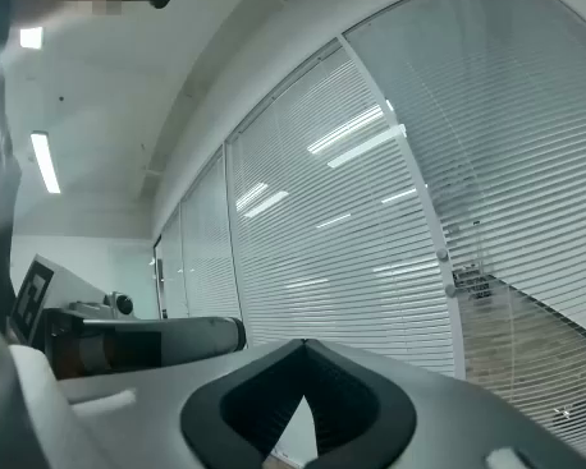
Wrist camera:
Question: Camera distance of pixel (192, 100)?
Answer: 74.0 inches.

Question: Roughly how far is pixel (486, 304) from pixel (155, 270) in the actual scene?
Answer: About 169.3 inches apart.

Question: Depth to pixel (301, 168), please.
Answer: Maybe 32.8 inches.

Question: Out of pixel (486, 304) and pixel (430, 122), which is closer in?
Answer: pixel (486, 304)

